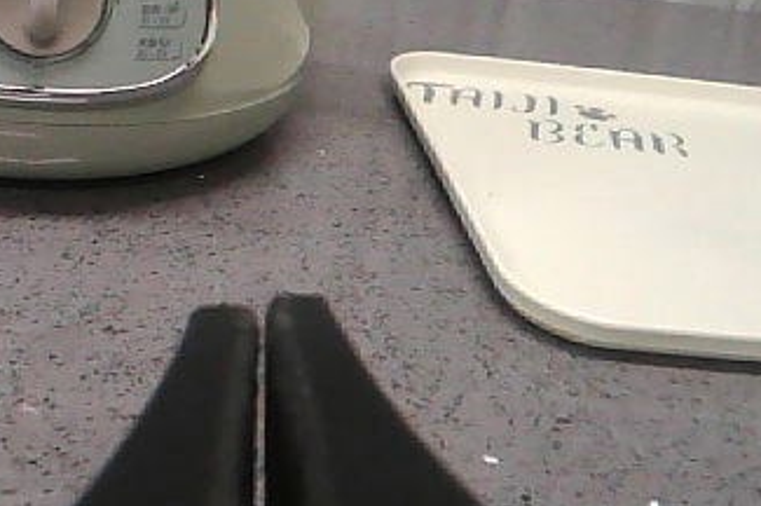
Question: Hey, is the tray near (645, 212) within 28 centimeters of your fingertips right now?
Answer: no

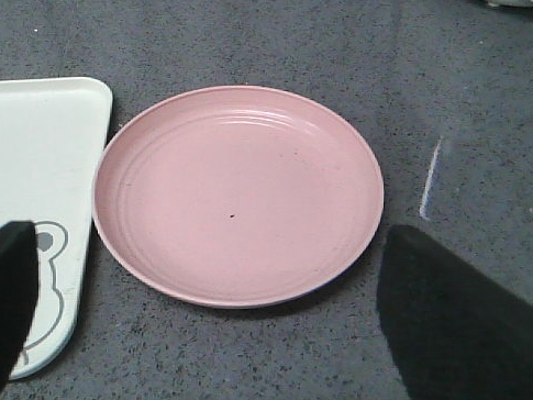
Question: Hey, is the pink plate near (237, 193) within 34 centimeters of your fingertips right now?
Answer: yes

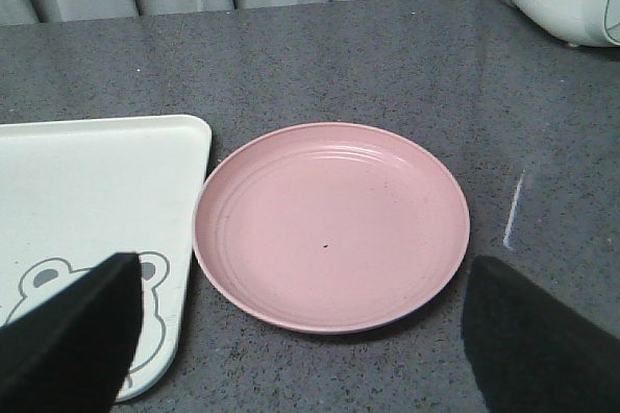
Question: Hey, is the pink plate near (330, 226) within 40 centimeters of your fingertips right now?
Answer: yes

